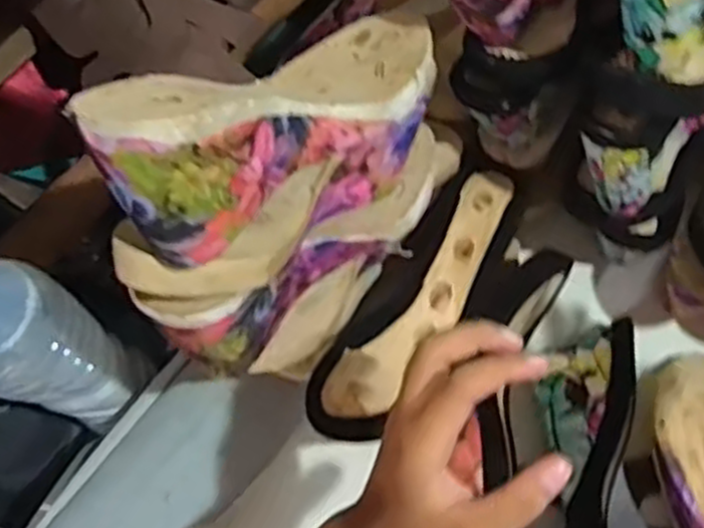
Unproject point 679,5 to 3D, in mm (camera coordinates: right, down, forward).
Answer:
(171, -135, 370)

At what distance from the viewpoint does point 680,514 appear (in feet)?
1.735

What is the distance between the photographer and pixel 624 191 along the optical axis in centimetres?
49.0

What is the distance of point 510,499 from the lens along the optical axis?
13.76 inches

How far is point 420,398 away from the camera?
0.363 meters

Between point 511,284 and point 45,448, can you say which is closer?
point 511,284

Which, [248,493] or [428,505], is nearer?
[428,505]

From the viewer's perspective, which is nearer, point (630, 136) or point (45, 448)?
point (630, 136)

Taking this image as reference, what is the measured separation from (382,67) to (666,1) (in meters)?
0.175

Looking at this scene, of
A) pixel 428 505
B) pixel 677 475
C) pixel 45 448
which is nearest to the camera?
pixel 428 505

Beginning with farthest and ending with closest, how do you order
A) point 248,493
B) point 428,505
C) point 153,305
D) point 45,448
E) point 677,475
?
point 45,448 → point 248,493 → point 677,475 → point 153,305 → point 428,505

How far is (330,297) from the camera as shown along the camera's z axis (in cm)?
56.1

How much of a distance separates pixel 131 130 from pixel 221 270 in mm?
106

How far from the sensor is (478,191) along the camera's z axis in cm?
57.8

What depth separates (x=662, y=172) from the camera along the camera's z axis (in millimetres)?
561

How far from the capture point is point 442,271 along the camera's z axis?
55.8 cm

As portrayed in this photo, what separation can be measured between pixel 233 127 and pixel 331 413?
21.4cm

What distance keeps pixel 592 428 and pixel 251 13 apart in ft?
1.561

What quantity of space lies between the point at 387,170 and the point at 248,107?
0.179 meters

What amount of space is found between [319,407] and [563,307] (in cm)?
24.1

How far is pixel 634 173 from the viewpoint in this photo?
0.467 m

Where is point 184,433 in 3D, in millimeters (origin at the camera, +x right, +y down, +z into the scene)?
(-122, 126, 633)

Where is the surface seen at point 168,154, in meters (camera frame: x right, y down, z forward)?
(-0.072, -0.046, 0.324)
